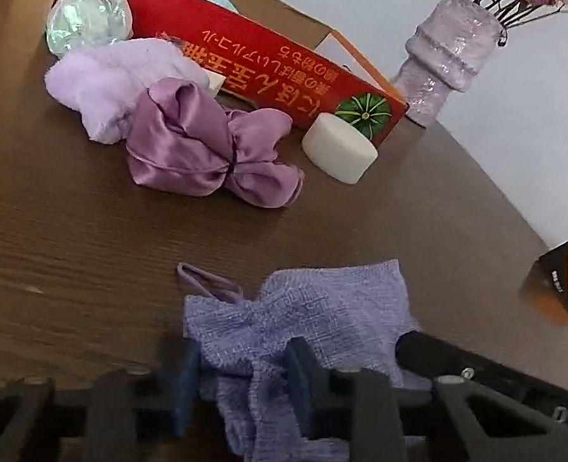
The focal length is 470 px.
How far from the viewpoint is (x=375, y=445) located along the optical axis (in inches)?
2.75

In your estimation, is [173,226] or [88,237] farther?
[173,226]

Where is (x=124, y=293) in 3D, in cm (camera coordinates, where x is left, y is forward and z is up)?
(6.3, 17.9, -2.5)

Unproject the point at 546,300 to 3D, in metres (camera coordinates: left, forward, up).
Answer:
(-0.321, 0.506, -0.082)

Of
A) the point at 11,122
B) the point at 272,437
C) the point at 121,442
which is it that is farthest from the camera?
the point at 11,122

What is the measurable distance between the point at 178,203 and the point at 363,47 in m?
1.263

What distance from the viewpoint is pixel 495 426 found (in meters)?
0.080

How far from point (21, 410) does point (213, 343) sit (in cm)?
7.9

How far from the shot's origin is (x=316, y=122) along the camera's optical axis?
0.382 m

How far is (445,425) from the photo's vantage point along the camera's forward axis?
0.079 meters

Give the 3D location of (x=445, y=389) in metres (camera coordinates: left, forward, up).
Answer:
(-0.034, 0.091, -0.033)

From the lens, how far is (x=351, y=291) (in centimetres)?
18.3

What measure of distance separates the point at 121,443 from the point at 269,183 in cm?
21.2

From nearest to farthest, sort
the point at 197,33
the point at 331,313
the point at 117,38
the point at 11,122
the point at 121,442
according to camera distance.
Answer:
the point at 121,442 < the point at 331,313 < the point at 11,122 < the point at 117,38 < the point at 197,33

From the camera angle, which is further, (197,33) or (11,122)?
(197,33)

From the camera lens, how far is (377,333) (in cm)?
17.3

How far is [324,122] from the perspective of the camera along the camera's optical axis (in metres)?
0.377

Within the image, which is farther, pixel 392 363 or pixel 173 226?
pixel 173 226

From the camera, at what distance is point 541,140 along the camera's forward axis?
2.578ft

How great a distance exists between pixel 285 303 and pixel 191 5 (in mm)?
257

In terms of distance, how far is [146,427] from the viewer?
0.086m

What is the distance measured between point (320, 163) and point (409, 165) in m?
0.211

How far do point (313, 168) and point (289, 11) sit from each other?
11.70 inches
